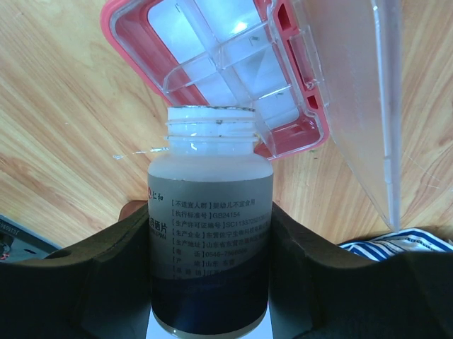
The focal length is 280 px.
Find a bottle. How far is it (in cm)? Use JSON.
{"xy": [209, 186], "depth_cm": 8.9}
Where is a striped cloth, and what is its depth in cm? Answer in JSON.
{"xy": [381, 247], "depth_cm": 30.3}
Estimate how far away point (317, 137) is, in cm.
15.3
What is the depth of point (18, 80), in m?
0.14
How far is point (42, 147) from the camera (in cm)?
18.0
